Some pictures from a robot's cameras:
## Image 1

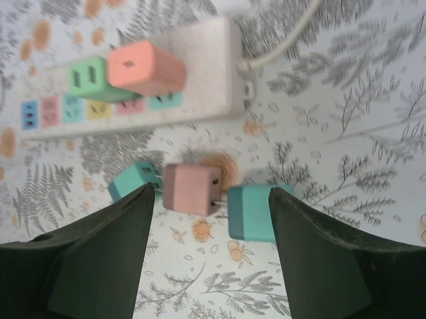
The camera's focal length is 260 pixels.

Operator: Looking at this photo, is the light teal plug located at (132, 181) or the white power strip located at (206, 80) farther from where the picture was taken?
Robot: The light teal plug.
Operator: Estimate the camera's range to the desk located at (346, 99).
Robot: 7 inches.
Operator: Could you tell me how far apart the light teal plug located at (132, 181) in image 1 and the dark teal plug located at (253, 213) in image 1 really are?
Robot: 5 inches.
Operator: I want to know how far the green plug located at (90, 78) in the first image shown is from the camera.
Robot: 8 inches.
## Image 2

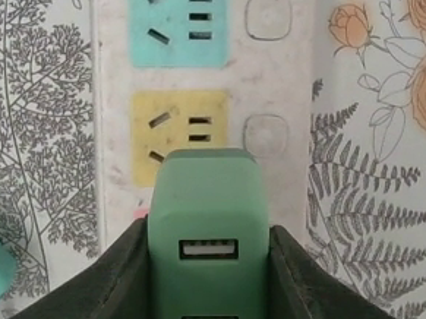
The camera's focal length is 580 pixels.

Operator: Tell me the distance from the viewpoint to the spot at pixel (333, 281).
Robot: 4 inches.
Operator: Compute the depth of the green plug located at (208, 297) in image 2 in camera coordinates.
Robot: 5 inches.
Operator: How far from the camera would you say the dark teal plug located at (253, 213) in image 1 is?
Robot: 7 inches.
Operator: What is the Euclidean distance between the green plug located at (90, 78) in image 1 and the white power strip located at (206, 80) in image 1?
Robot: 3 inches.
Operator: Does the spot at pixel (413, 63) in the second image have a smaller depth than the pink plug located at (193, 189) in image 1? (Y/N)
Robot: N.
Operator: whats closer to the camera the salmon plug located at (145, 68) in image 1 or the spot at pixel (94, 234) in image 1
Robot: The spot at pixel (94, 234) in image 1.
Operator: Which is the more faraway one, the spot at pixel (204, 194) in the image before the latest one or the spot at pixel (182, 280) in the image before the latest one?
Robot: The spot at pixel (182, 280) in the image before the latest one.
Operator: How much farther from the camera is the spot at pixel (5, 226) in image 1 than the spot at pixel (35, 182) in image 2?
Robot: 7 inches.
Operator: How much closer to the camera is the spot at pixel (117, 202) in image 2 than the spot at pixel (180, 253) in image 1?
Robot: 2 inches.
